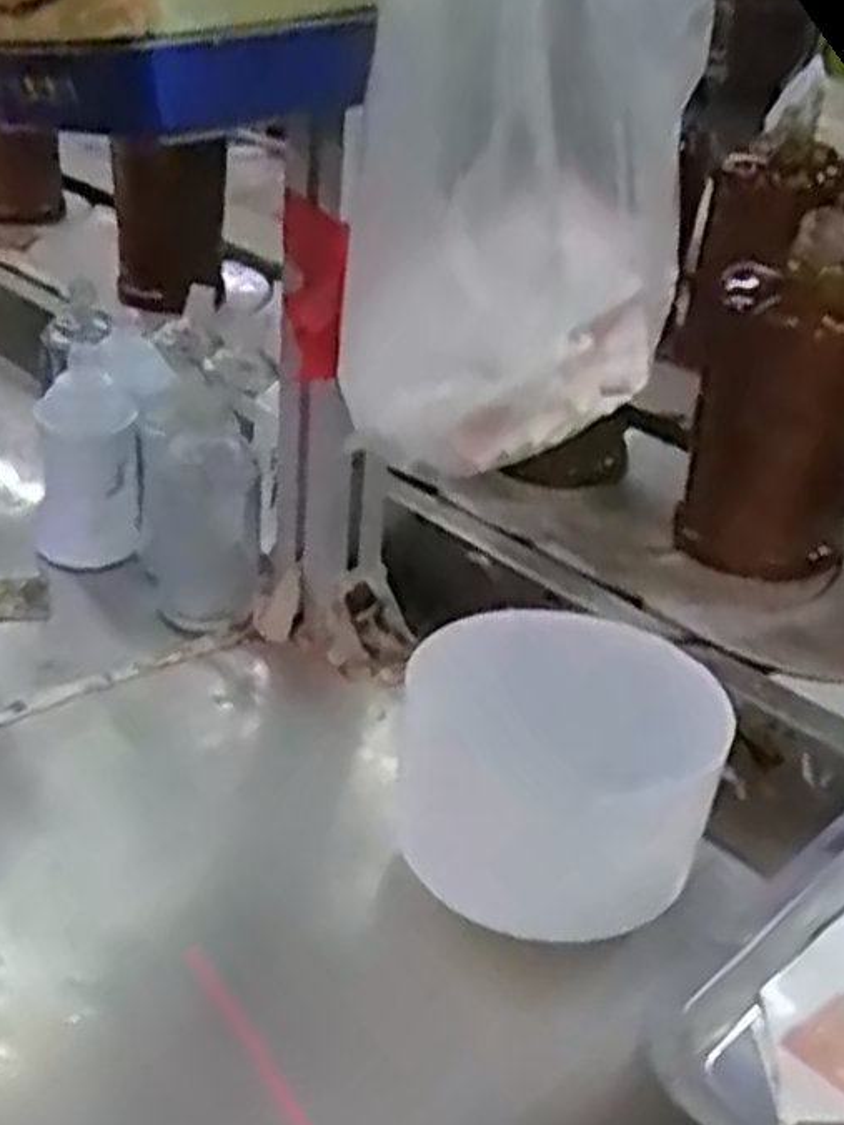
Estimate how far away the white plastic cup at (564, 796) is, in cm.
47.9
